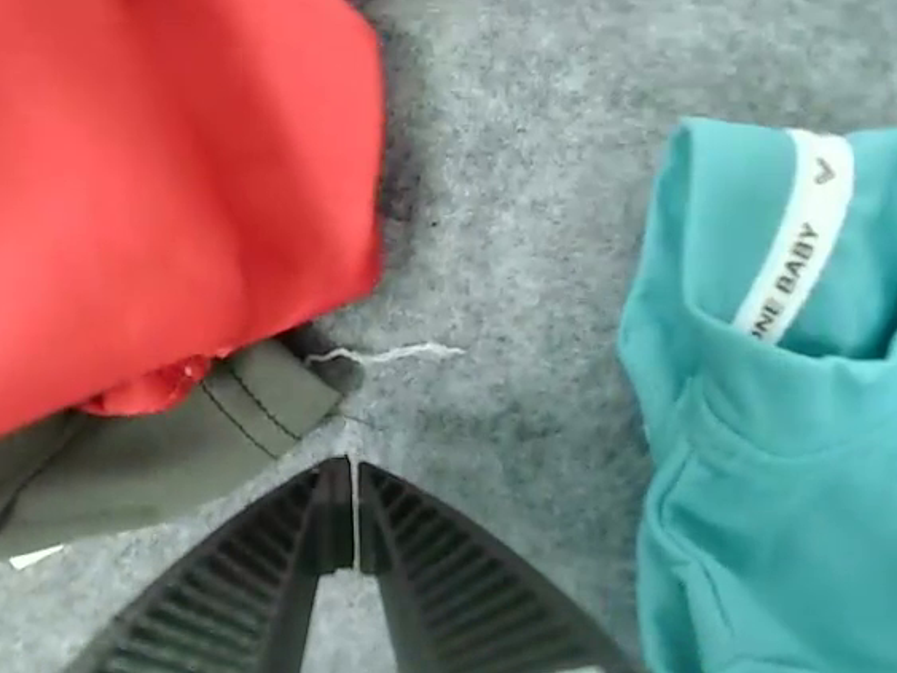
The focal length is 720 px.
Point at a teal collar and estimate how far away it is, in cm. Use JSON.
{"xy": [778, 257], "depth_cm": 12.7}
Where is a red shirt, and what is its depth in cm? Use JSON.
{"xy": [93, 179], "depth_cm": 9.3}
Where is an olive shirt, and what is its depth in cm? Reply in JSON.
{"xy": [93, 468], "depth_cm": 14.6}
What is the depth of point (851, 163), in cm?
12.8
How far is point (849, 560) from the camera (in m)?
0.133
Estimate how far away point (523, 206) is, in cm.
16.1
